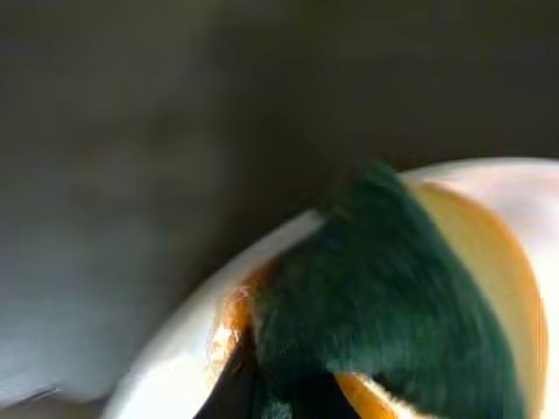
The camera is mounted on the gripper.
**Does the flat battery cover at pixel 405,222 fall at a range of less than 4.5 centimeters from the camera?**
can't see any flat battery cover

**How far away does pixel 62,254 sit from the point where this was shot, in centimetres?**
approximately 8.8 centimeters

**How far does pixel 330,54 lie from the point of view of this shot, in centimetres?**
approximately 8.8 centimeters

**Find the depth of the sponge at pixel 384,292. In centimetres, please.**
approximately 10.0 centimeters

